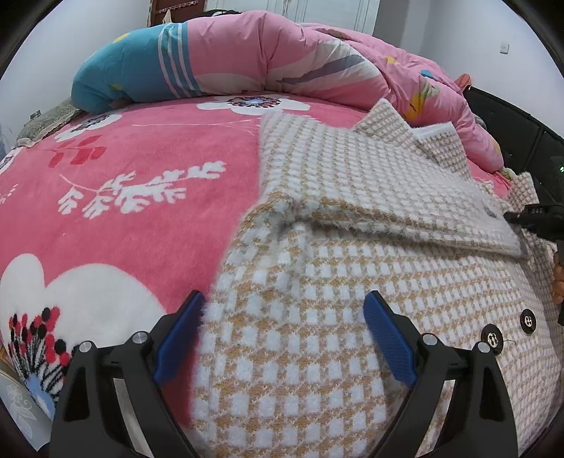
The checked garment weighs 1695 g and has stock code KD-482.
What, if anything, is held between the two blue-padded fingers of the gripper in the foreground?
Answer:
The gripper's fingers are spread open and are not clamped on anything.
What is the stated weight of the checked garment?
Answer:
1695 g
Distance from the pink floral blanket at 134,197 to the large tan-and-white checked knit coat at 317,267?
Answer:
14.8cm
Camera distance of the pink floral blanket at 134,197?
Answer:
14.3cm
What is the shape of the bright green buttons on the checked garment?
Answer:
The buttons are black, not green; they are round.
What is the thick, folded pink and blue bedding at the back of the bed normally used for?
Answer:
Keeping a person warm while sleeping
